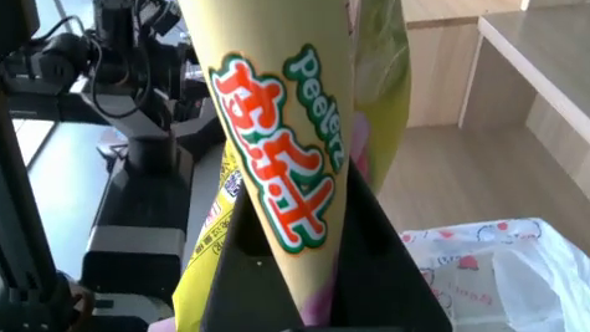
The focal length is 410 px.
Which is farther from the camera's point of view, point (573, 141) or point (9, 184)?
point (573, 141)

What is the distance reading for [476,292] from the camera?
2.132ft

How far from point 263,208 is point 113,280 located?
0.607 metres

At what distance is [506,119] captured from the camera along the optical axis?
0.934m

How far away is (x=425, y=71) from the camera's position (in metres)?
0.870

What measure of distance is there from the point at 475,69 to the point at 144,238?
2.348 ft

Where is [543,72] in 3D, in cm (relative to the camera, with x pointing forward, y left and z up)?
(61.7, -36.1, 13.7)

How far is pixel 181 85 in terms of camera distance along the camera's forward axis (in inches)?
25.11

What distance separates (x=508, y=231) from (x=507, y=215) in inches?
6.02

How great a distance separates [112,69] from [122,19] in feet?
0.250

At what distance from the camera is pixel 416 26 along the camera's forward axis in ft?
2.629

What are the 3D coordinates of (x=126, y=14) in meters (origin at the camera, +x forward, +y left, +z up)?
(0.546, 0.240, 0.216)

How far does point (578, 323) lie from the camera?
1.877ft

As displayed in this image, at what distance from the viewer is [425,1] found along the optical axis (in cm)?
86.4

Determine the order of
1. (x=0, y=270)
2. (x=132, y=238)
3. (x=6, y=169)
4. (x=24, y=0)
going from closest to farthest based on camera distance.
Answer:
(x=24, y=0)
(x=6, y=169)
(x=0, y=270)
(x=132, y=238)

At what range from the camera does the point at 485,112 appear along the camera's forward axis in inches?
36.25

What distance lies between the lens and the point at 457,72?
874mm

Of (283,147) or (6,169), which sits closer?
(283,147)

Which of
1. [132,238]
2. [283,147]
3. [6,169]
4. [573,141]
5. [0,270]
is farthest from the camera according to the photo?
[573,141]

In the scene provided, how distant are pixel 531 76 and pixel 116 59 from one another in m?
0.629

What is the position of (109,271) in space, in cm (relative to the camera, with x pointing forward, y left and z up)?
(58.8, 27.9, -15.9)

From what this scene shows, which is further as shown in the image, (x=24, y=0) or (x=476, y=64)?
(x=476, y=64)

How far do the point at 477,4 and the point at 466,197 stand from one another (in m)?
0.387
